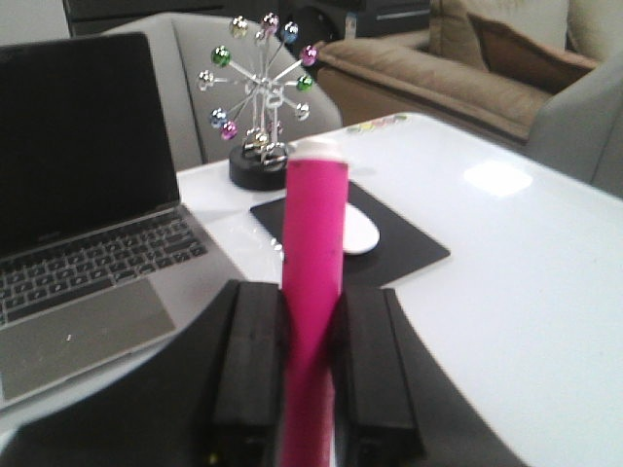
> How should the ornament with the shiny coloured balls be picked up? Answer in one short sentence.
Lift it by its solid dark base so the thin arms don't bend.
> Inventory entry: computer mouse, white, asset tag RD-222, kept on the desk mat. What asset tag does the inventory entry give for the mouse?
Asset tag RD-222
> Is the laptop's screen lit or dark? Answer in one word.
Dark
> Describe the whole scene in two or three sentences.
A gripper holds a bright pink stick-like object with a pale tip above a white table. On the table are an open laptop, a white mouse on a dark mat, and an ornament with shiny coloured balls. Grey chairs and a brown sofa with cushions are in the background.
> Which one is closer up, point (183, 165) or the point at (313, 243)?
It looks like the point at (313, 243) is nearer.
